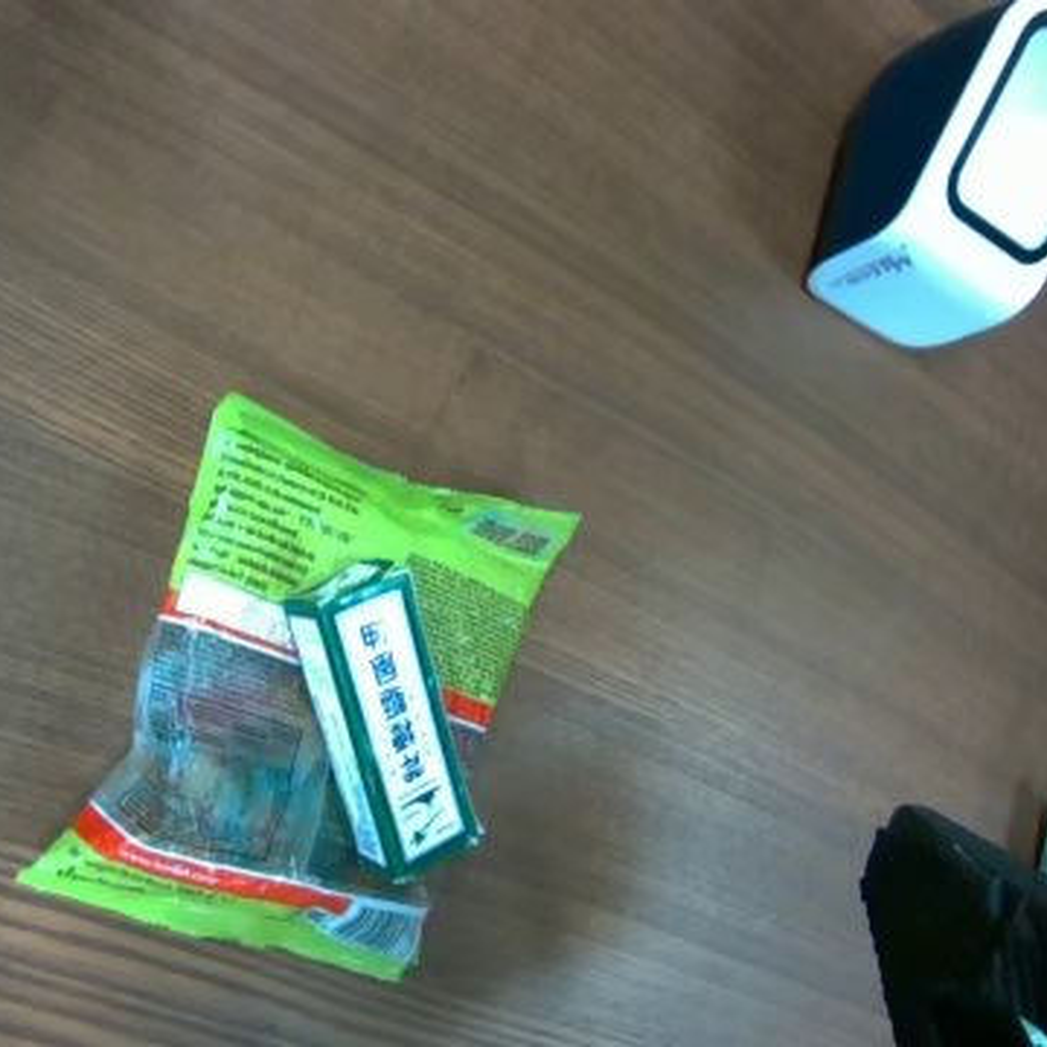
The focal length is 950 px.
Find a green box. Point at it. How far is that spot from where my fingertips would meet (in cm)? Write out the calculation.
Where the fingertips would meet: pixel (396, 860), depth ≈ 9.5 cm
Green box: pixel (356, 623), depth ≈ 28.4 cm
Forward = object depth - fingertip depth = 28.4 - 9.5 = 18.9 cm
Right of the fingertips ≈ -1.4 cm
Down from the fingertips ≈ -0.5 cm
Total distance = √(forward² + right² + down²) = √(18.9² + (-1.4)² + (-0.5)²) = 19.0 cm
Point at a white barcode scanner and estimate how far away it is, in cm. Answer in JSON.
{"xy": [990, 126], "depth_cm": 37.3}
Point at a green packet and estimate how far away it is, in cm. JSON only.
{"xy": [207, 844], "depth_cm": 28.2}
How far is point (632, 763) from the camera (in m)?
0.389
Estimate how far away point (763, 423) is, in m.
0.421
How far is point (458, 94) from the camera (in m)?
0.356
